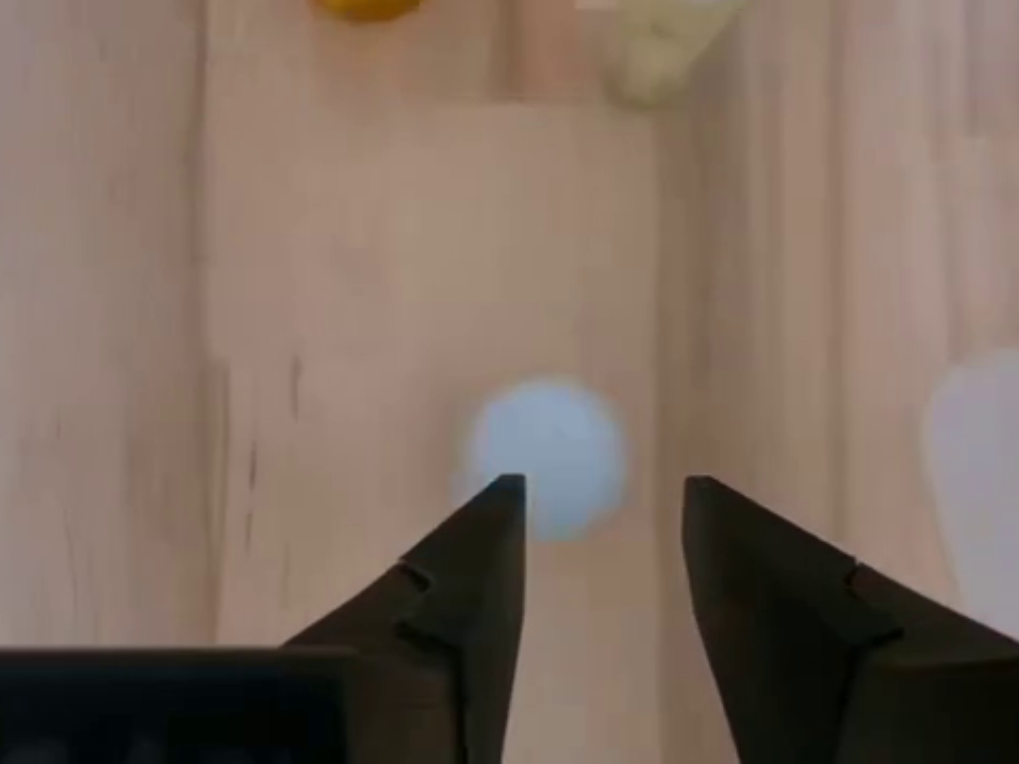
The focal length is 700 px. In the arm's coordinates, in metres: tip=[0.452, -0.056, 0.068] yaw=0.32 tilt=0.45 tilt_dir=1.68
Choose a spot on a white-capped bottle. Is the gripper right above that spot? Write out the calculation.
White-capped bottle: pixel (546, 456)
Where the gripper would land: (564, 477)
Offset right in the image ≈ -0.004 m
Offset up in the image ≈ 0.006 m
Image right, in the arm's axes = (cos(yaw), sin(yaw)) = (cos(0.32), sin(0.32)) = (0.949, 0.315)
Image up, in the arm's axes = (-sin(yaw), cos(yaw)) = (-0.315, 0.949)
Move = offset right × image right + offset up × image up = -0.004 × (0.949, 0.315) + 0.006 × (-0.315, 0.949) = (-0.006, 0.004) m
Target = tip + move = (0.452, -0.056) + (-0.006, 0.004) = (0.446, -0.052) m
Distance to move = √((-0.006)² + 0.004²) = 0.007 m
Lined up (within 0.02 m)? 0.007 < 0.02, so yes
